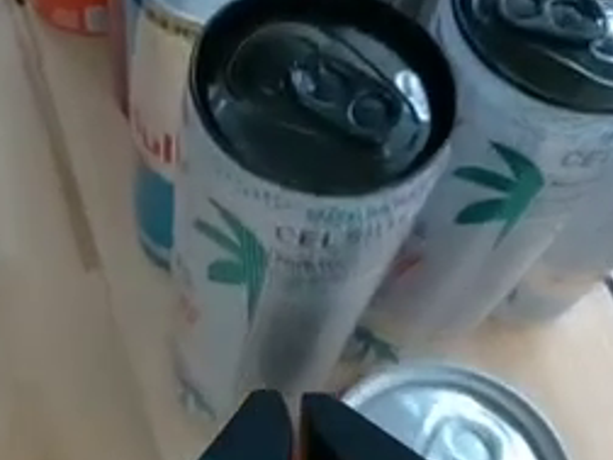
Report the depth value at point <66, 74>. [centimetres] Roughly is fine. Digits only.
35
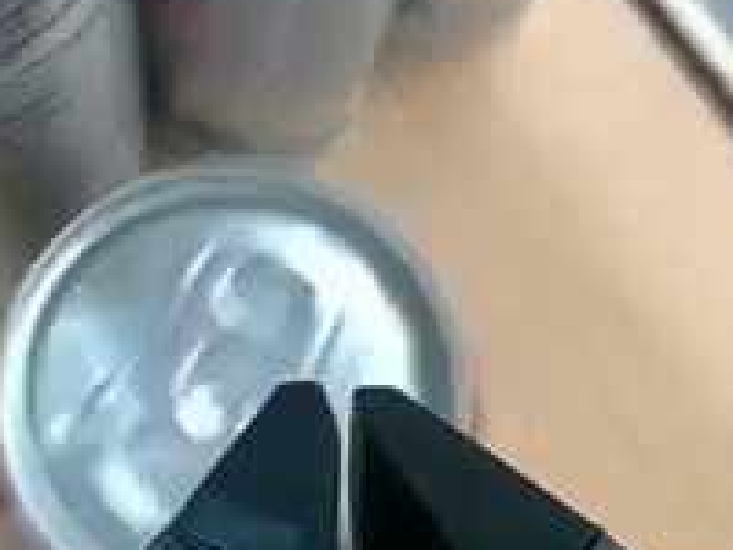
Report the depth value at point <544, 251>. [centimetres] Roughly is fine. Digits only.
28
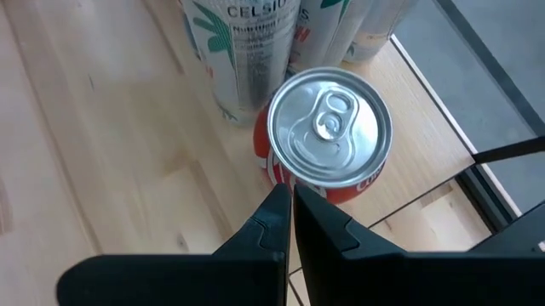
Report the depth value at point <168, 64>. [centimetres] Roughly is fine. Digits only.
31
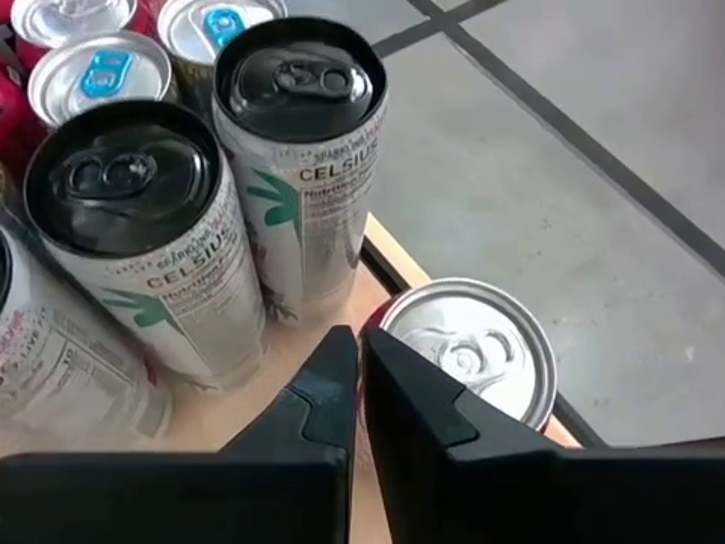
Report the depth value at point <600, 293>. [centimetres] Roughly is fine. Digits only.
130
